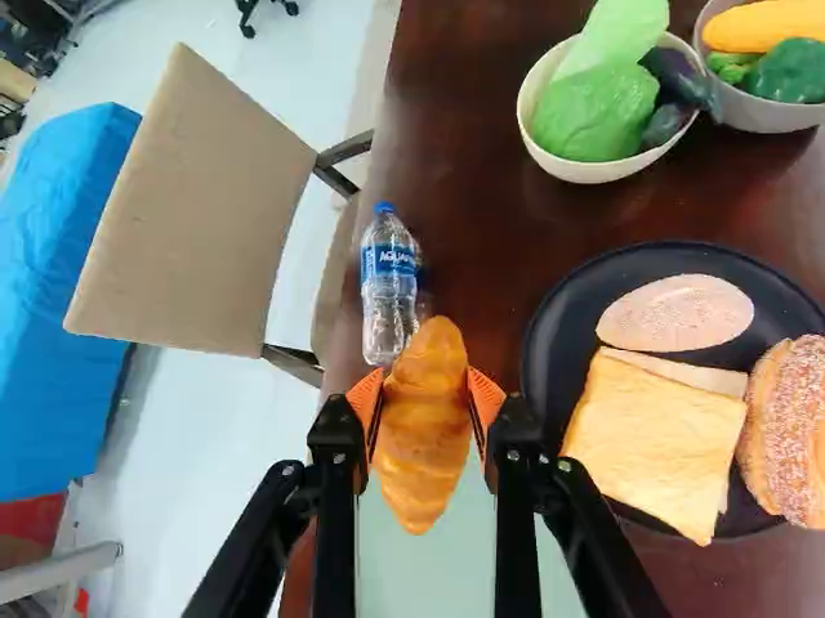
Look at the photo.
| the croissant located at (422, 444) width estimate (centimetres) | 5 |
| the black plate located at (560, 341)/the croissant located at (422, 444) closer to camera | croissant |
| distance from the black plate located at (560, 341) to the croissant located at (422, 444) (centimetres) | 21 |
